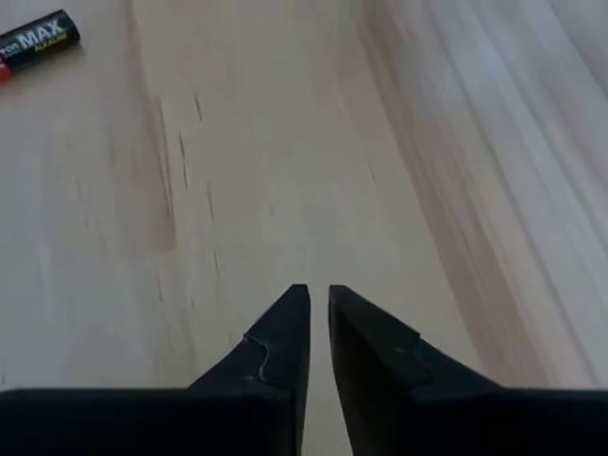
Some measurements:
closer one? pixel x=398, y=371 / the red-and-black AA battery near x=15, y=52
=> pixel x=398, y=371
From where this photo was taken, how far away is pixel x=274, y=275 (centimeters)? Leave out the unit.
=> 16.6
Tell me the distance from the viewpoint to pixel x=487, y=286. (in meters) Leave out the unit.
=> 0.186
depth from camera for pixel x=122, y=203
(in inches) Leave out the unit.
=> 6.3
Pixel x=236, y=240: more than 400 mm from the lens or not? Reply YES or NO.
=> NO.
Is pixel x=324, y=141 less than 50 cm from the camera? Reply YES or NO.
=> YES.
